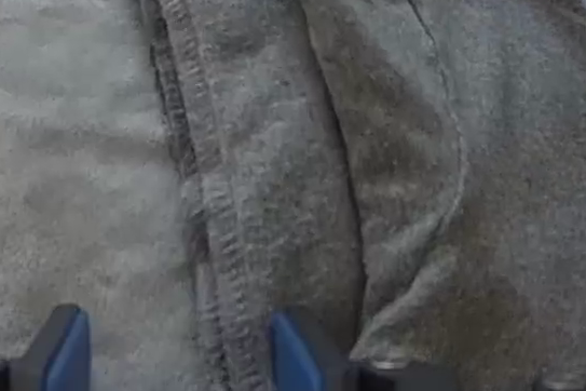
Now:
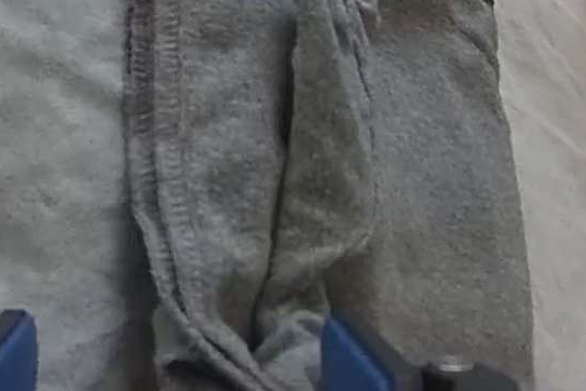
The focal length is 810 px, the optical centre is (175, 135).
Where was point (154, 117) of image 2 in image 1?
[196, 151]
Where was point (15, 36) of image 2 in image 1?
[29, 116]
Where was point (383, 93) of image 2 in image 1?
[454, 29]
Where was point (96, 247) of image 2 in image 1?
[174, 314]
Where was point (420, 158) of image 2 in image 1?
[527, 86]
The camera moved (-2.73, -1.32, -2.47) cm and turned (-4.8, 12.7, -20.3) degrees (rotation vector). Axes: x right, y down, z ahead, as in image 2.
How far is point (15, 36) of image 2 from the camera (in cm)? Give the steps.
Match in image 1: (29, 116)
Lens distortion: small
Without the rotation = (29, 116) rotated by (4.8, -12.7, 20.3) degrees = (-136, -41)
Parallax in x = -136 − 15 = -151 px
Pixels from centre = -136 − 175 = -311 px
Depth = (focal length × move right − pixels from centre × move ahead) ÷ parallax = (810 × (-2.73) − (-311) × (-2.47)) ÷ (-151) = (-2211.3 − 768.17) ÷ (-151) = -2979.47 ÷ (-151) = 19.7 cm
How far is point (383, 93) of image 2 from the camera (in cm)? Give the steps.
Match in image 1: (454, 29)
Lens distortion: too large to triangulate
Estimated depth ≈ 27.3 cm
